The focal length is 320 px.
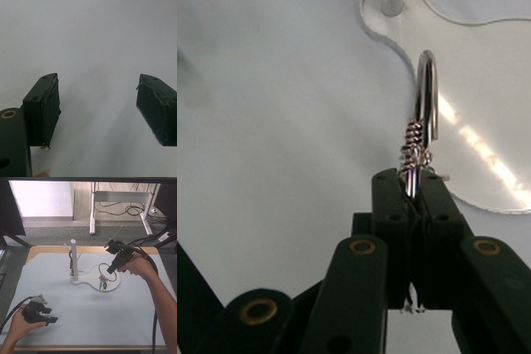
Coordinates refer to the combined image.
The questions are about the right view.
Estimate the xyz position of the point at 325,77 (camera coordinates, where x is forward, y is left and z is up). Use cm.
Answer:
(30.9, 2.7, 9.5)

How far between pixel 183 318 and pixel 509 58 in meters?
0.466

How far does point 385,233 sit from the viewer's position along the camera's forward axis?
0.080 metres

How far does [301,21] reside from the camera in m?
0.315

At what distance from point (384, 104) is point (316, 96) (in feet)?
0.216

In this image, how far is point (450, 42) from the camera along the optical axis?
277 millimetres

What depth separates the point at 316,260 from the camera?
308 mm

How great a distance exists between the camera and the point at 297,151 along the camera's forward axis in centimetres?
31.4

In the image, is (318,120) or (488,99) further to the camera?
(318,120)

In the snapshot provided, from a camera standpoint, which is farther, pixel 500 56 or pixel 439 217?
pixel 500 56

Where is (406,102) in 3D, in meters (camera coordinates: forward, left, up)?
(0.294, -0.049, 0.069)

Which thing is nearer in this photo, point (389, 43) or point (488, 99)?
point (488, 99)

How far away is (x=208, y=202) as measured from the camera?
33.1 centimetres

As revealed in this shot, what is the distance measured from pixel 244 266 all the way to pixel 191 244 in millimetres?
61

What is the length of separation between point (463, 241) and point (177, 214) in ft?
1.096

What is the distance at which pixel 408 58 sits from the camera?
0.939 feet

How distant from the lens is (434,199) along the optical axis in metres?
0.090
